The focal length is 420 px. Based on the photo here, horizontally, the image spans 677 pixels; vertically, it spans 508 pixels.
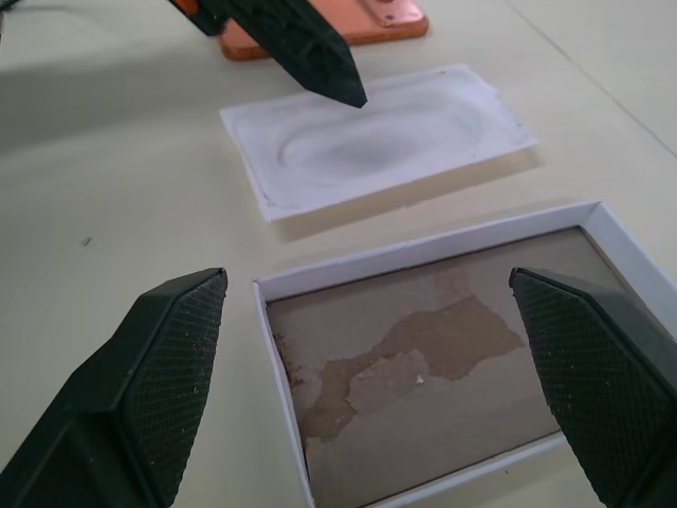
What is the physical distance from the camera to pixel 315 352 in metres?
0.181

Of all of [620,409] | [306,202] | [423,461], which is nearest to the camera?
[620,409]

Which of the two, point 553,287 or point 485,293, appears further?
point 485,293

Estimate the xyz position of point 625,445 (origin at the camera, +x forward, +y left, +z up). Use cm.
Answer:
(6.2, -4.4, -2.9)

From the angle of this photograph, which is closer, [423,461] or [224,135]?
[423,461]

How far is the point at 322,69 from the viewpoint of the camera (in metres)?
0.206

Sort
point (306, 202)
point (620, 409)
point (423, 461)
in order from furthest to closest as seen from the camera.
point (306, 202)
point (423, 461)
point (620, 409)

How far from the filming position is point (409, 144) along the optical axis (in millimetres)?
258

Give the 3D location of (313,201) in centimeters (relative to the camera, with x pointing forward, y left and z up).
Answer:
(22.3, 1.0, 2.8)

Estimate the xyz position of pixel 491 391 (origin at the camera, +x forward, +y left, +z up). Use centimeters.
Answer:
(17.3, -6.6, -5.7)

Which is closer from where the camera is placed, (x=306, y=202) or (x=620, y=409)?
(x=620, y=409)

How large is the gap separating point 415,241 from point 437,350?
2.07 inches

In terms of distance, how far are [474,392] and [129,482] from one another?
0.478 feet

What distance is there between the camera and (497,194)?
23.9cm

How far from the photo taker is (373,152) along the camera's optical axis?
251mm

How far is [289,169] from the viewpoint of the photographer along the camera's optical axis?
24.0 cm

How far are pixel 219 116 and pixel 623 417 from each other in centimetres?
26.2

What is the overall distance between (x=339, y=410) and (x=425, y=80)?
0.769 feet

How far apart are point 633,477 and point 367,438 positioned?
0.366ft

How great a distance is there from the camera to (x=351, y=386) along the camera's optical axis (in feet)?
0.566

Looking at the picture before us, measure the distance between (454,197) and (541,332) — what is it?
0.158m

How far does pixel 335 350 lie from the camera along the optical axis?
182mm

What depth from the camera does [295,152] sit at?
248mm
